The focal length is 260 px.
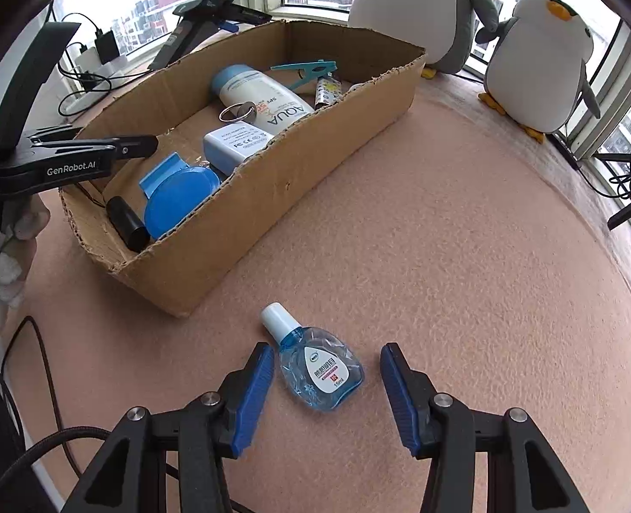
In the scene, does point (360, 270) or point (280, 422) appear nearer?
point (280, 422)

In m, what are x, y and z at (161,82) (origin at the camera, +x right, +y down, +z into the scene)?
(-0.131, -0.151, 0.160)

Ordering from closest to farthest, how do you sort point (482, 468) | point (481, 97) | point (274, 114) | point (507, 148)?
point (482, 468) < point (274, 114) < point (507, 148) < point (481, 97)

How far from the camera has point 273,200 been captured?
12.4cm

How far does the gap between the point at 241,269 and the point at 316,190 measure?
0.068 meters

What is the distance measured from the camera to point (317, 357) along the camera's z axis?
0.346 feet

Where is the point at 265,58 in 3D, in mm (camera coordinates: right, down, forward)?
(-55, -215, 223)

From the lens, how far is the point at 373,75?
206 millimetres

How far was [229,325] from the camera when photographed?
12.8 centimetres

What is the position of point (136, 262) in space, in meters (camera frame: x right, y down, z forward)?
(-0.061, 0.000, 0.075)

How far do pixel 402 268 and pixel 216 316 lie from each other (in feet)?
0.343

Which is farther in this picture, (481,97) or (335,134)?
(481,97)

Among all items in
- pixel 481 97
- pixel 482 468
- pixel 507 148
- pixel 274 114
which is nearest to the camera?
pixel 482 468

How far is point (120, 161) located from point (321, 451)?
258mm

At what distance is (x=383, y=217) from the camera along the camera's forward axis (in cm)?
15.6

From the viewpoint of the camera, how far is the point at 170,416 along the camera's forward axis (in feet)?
0.215

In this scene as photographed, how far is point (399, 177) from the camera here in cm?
17.1

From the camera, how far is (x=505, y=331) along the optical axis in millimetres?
124

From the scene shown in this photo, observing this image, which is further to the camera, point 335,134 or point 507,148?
point 507,148

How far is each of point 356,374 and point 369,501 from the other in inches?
2.91

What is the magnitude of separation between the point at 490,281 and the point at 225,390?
0.156 meters

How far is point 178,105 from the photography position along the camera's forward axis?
189mm

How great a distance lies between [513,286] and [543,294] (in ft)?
0.109
